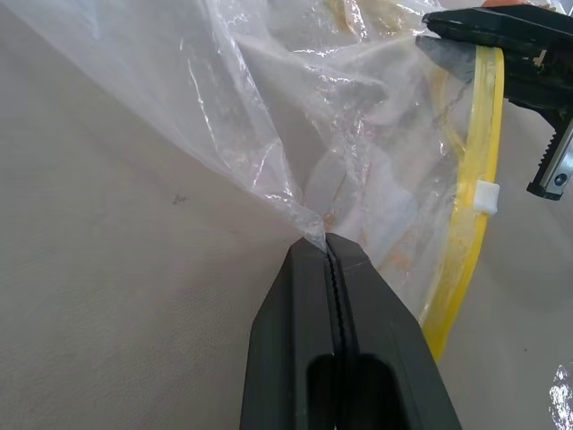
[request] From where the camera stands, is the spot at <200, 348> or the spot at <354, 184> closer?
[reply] spot at <200, 348>
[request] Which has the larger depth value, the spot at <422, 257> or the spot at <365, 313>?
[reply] spot at <422, 257>
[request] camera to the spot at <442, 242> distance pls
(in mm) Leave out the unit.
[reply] 105
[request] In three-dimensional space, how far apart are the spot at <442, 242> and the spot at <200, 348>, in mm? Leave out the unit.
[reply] 73
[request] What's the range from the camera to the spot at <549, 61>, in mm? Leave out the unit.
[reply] 157
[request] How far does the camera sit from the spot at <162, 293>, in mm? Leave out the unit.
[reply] 91
